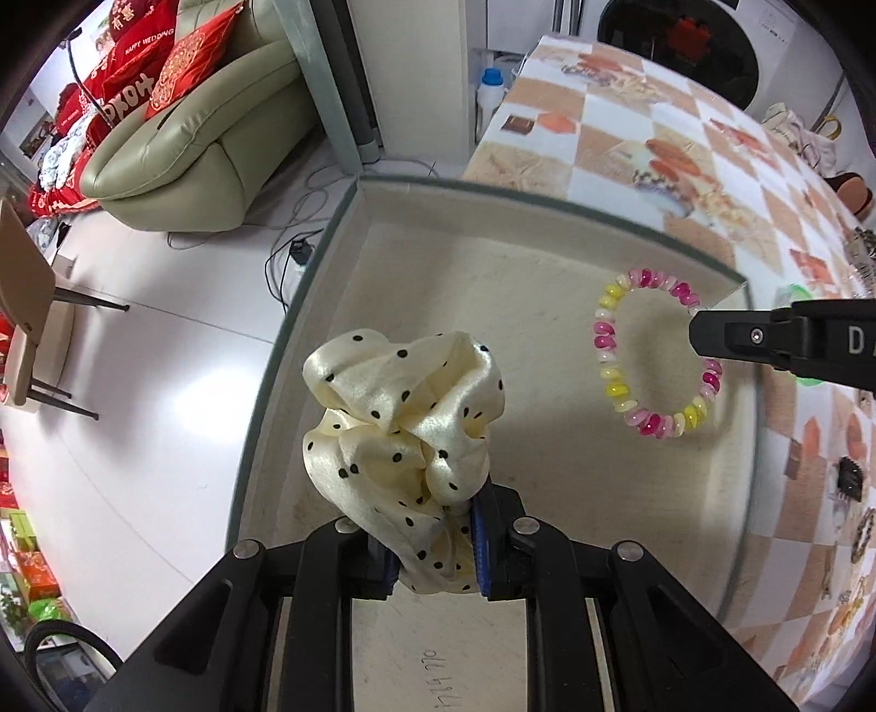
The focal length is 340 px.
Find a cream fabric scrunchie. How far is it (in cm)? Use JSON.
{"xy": [397, 453], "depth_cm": 7.9}
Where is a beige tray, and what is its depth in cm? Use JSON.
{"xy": [415, 258], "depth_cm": 16.1}
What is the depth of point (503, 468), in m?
0.13
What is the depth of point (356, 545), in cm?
7.4
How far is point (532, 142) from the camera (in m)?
0.19
